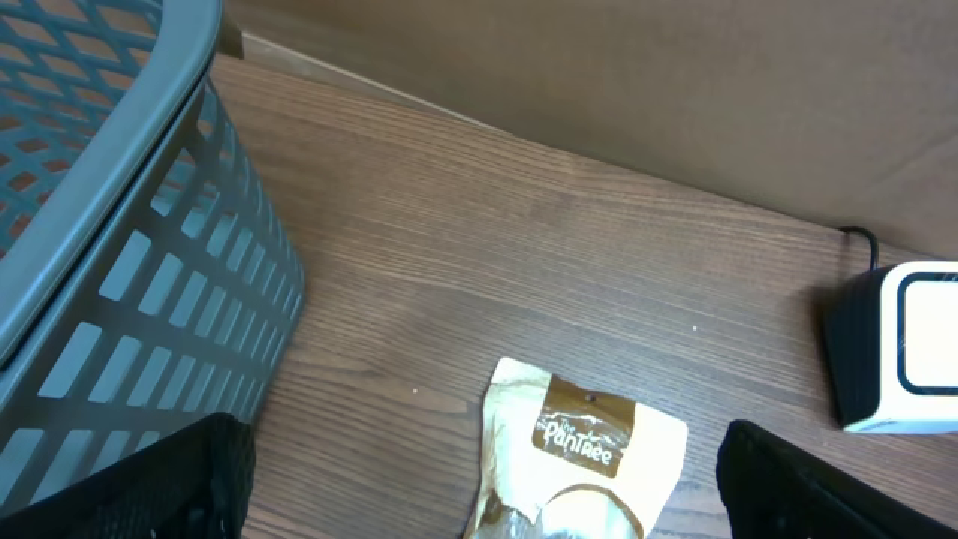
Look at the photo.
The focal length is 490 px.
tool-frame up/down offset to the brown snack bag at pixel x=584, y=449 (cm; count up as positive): -20.3
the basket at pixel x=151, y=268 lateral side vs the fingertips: left
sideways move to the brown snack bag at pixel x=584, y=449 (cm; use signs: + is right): 7.6
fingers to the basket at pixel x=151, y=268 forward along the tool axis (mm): 96
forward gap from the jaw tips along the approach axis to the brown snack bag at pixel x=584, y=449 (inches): 7.5
